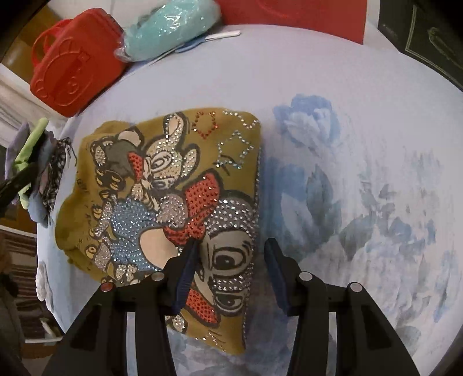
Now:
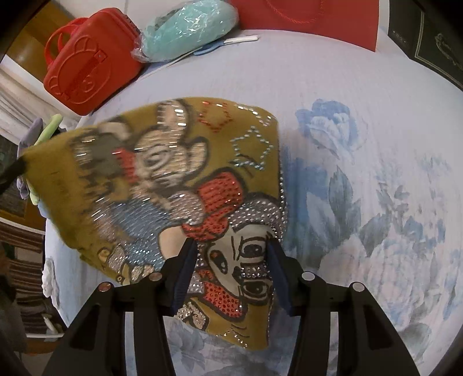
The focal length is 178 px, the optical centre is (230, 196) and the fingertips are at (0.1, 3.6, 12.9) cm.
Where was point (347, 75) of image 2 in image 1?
[330, 69]
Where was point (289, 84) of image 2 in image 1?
[269, 80]
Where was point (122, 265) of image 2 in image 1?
[107, 263]
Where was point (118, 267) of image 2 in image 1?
[104, 265]
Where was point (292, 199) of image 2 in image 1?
[266, 201]
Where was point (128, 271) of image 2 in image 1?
[113, 270]
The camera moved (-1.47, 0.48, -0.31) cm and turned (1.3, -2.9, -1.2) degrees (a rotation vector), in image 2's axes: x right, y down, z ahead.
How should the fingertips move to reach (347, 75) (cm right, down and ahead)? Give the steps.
In image 1: (330, 69)
Lens distortion: too large to triangulate
Depth: about 14.7 cm
Right of the camera: about 14.6 cm
Down from the camera: about -15.1 cm
Offset = (right, down, depth) - fingertips = (14.6, -15.1, 14.7) - (0.1, 3.6, 12.9) = (14.5, -18.7, 1.8) cm
Is that point where the fingertips would close? no
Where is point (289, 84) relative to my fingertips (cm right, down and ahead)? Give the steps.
In image 1: (269, 80)
Lens distortion: too large to triangulate
Depth: about 16.9 cm
Right of the camera: about 6.9 cm
Down from the camera: about -13.1 cm
Offset = (right, down, depth) - fingertips = (6.9, -13.1, 16.9) - (0.1, 3.6, 12.9) = (6.8, -16.7, 4.0) cm
Is that point where the fingertips would close? no
